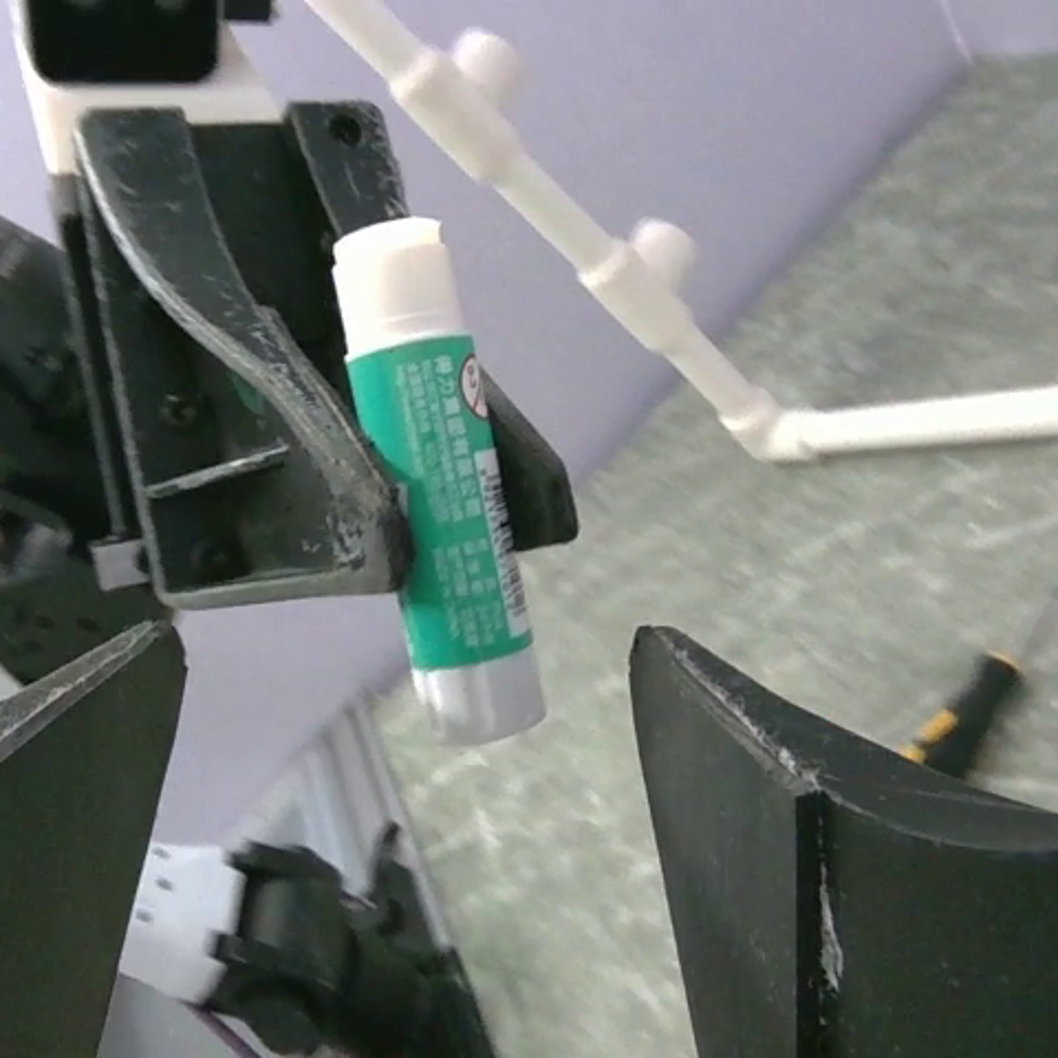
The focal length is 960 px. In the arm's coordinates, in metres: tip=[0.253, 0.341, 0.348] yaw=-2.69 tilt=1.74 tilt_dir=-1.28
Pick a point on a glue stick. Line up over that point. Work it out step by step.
Glue stick: at (417, 384)
Spot straight below the gripper: (408, 644)
Gap right in the picture: about 0.028 m
Gap up in the picture: about 0.013 m
Picture right, in the arm's axes = (cos(yaw), sin(yaw)) = (cos(-2.69), sin(-2.69)) = (-0.900, -0.436)
Picture up, in the arm's axes = (-sin(yaw), cos(yaw)) = (0.436, -0.900)
Move = gap right * picture right + gap up * picture up = 0.028 * (-0.900, -0.436) + 0.013 * (0.436, -0.900) = (-0.020, -0.024) m
Target = tip + move = (0.253, 0.341) + (-0.020, -0.024) = (0.233, 0.317) m
Length of the move = sqrt((-0.020)^2 + (-0.024)^2) = 0.031 m
Lined up already (within 0.02 m)? 0.031 >= 0.02, so no
